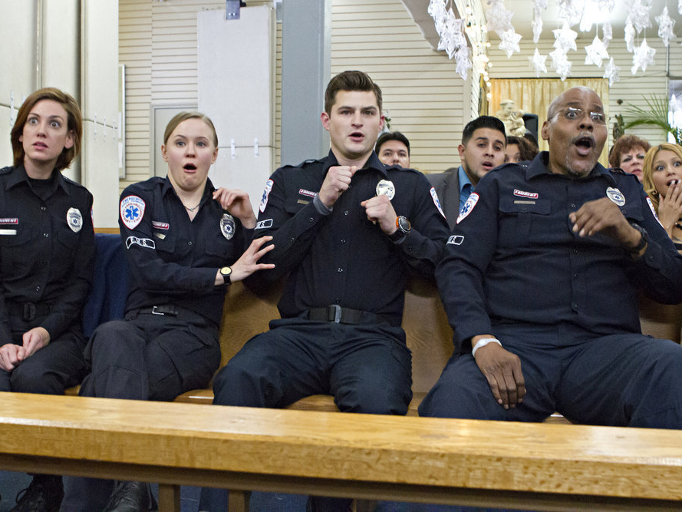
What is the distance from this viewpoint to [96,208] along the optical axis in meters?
6.44

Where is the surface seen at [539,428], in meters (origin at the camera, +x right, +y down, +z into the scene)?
(0.34, 0.29, 1.13)

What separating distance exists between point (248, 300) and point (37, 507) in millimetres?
1076

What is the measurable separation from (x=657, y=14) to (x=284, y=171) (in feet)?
41.4

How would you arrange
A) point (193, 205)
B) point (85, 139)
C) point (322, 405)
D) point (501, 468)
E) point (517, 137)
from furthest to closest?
point (85, 139) > point (517, 137) > point (193, 205) > point (322, 405) > point (501, 468)

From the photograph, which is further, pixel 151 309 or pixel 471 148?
pixel 471 148

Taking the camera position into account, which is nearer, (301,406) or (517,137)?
(301,406)

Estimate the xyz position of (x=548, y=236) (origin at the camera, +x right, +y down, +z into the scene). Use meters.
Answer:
(0.71, -0.07, 2.26)

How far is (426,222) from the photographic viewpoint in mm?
2535

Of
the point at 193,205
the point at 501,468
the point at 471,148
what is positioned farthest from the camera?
the point at 471,148

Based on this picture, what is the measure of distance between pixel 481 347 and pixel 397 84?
8.98 m

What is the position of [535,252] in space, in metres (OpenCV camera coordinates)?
(0.67, -0.01, 2.27)

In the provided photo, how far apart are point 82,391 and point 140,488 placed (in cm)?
46

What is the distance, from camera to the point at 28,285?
8.19ft

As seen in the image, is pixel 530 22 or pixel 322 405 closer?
pixel 322 405

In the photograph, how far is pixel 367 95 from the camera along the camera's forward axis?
8.16 ft

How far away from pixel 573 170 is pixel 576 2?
220 inches

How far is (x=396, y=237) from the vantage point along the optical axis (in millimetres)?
2326

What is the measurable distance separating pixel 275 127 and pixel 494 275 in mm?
8467

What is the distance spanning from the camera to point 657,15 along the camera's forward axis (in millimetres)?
12667

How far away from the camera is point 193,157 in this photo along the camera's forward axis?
101 inches

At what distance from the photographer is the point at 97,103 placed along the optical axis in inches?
256

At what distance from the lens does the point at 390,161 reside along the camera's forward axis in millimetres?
4627
